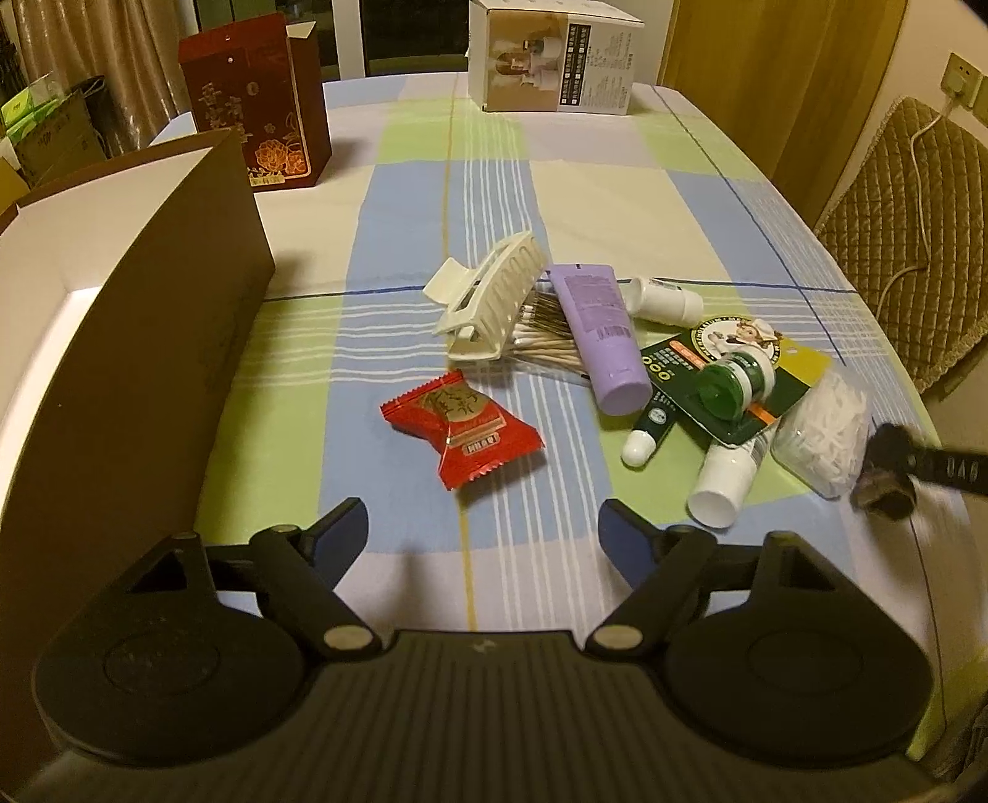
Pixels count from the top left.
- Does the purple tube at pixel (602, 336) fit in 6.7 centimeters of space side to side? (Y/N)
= Y
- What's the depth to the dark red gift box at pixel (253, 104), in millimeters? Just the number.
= 293
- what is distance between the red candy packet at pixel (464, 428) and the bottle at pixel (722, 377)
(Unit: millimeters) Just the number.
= 133
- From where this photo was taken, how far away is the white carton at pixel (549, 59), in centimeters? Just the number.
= 41.5
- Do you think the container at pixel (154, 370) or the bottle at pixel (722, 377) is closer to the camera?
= container
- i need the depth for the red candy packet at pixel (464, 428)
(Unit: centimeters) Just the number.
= 20.6
